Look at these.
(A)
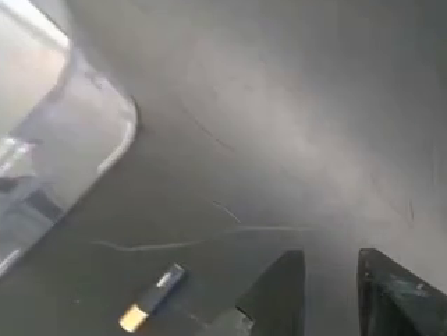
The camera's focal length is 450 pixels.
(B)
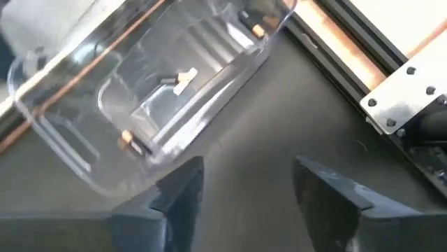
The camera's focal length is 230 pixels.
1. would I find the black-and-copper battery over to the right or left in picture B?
left
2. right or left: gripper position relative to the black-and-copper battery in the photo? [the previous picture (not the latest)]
right
